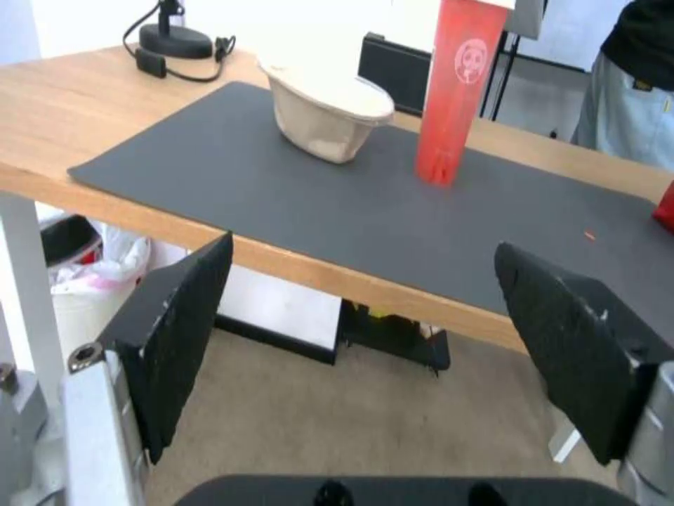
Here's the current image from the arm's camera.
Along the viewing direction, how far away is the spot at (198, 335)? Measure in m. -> The camera is 0.102 m from the spot at (198, 335).
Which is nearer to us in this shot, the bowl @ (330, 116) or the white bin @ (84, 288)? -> Looks like the bowl.
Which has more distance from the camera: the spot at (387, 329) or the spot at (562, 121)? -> It would be the spot at (562, 121).
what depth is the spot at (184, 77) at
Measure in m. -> 0.539 m, roughly.
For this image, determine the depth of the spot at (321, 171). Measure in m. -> I'd say 0.416 m.
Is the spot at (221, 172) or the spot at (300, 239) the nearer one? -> That would be the spot at (300, 239).
